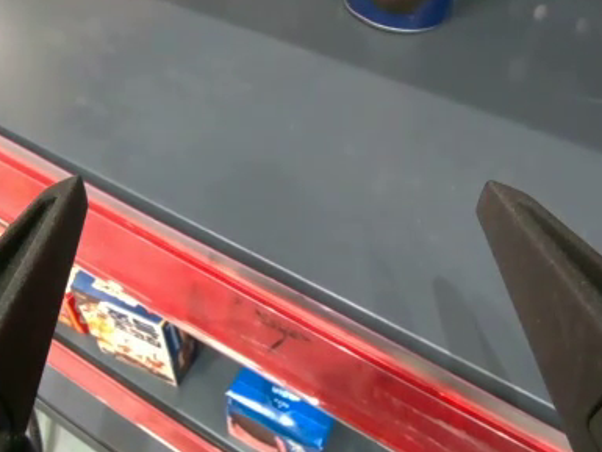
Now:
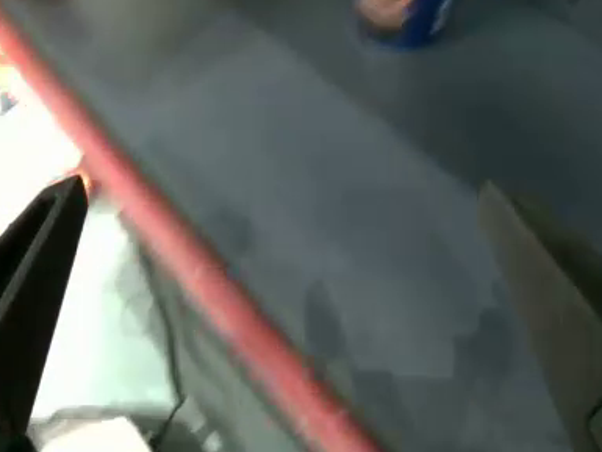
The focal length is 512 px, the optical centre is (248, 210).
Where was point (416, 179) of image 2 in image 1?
[453, 84]
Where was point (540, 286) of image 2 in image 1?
on the gripper
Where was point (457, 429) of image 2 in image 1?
out of view
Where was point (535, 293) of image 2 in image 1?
on the gripper
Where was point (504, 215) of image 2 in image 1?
on the gripper
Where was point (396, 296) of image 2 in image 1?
hidden
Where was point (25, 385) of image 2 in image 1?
on the gripper
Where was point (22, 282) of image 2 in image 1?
on the gripper
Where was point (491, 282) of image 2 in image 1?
out of view
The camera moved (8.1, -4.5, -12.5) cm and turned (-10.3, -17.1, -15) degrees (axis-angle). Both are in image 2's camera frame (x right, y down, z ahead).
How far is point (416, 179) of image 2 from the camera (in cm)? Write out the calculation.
In image 1: (453, 84)
Lens distortion: small
With the camera's turn undone = (453, 84) rotated by (10.3, 17.1, 15) degrees = (731, 41)
Parallax in x = 731 - 416 = 315 px
Pixels from centre = 731 - 248 = 483 px
Depth = (focal length * move right - pixels from centre * move ahead) / parallax = (512 * 8.1 - 483 * (-12.5)) / 315 = (4147.2 - (-6037.5)) / 315 = 10184.7 / 315 = 32.3 cm
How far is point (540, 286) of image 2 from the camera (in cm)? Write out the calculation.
In image 1: it moves with the camera, so can't triangulate
Depth ≈ 9.8 cm
